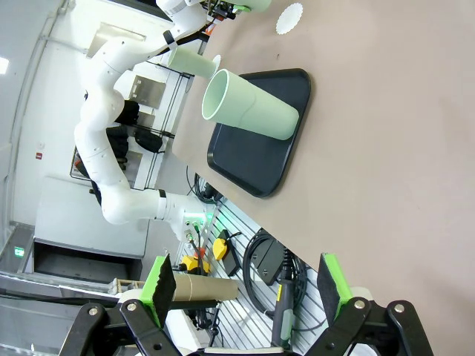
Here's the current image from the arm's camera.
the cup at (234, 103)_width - 0.071 meters
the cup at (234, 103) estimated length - 0.169 meters
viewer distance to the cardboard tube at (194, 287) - 0.690 meters
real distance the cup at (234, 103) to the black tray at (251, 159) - 0.202 meters
